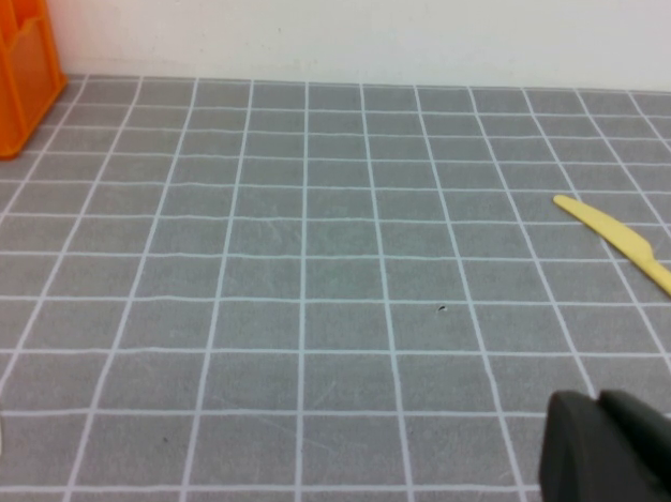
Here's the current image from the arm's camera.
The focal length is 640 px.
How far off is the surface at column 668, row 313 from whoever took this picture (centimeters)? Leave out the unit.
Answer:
37.2
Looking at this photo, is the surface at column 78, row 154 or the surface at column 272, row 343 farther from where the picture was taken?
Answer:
surface at column 78, row 154
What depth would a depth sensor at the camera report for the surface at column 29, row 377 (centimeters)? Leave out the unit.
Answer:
31.8
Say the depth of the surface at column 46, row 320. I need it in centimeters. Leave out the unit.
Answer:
34.8
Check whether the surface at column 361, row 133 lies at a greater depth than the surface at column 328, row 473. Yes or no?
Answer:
Yes.
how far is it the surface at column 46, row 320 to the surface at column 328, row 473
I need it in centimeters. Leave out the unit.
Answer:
17.7
